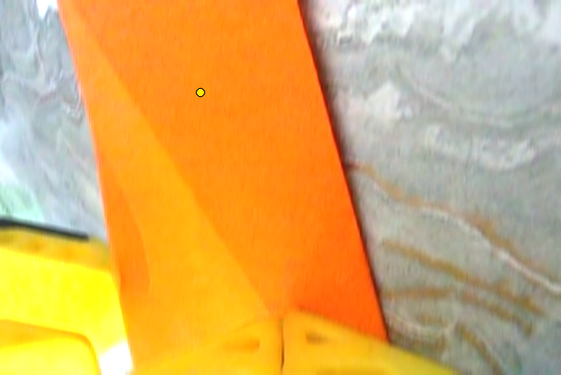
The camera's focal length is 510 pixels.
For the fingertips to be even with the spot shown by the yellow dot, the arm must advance 1.1 inches.
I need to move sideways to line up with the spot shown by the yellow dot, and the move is 0.6 inches left.
